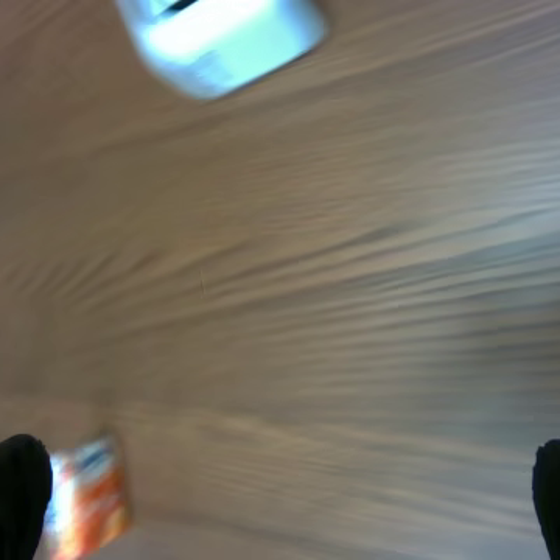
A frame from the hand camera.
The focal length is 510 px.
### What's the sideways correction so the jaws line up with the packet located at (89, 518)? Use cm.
14.9 to the left

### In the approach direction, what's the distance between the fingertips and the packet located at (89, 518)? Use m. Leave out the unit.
0.185

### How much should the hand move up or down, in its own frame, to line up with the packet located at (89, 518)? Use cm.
23.8 down

